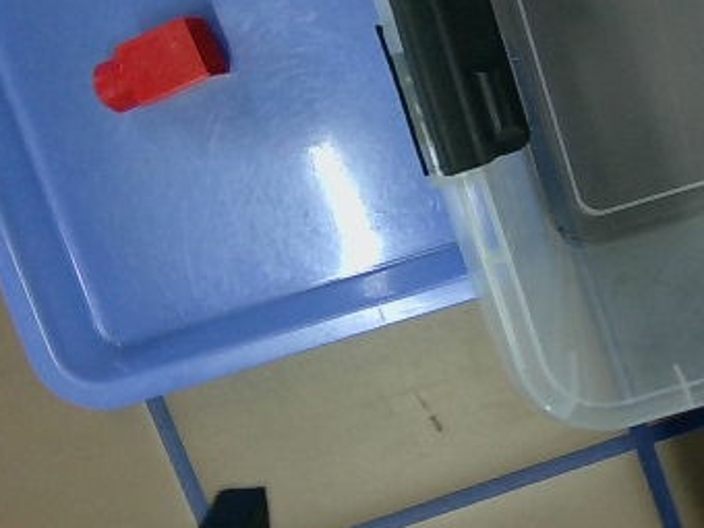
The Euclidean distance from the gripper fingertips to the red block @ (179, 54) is 14.0 inches.
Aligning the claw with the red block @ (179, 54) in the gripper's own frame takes 6.4 inches left and 2.8 inches up.
